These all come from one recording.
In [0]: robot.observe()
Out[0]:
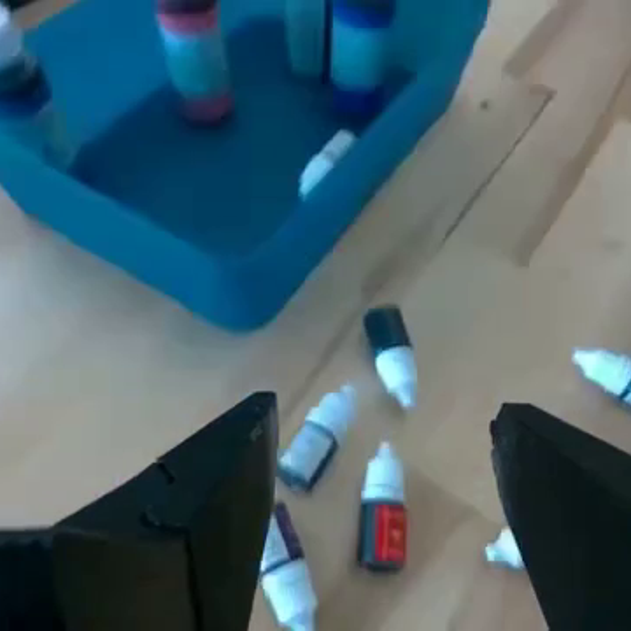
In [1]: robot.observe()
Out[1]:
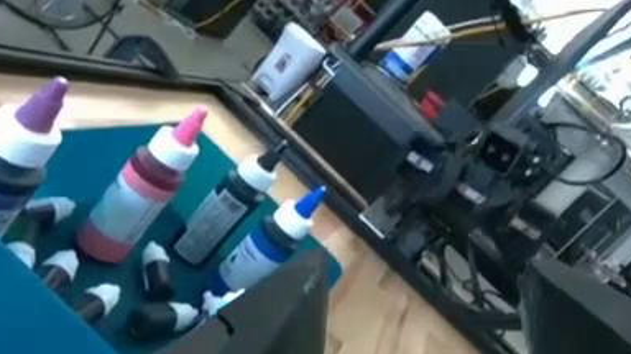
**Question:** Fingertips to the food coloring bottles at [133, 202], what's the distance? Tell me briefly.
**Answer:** I estimate 286 millimetres.

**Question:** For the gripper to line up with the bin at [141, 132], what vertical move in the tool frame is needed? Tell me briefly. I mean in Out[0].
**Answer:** 46 millimetres up in the wrist view.

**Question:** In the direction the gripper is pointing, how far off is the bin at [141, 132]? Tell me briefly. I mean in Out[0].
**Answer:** I'd say 284 millimetres.

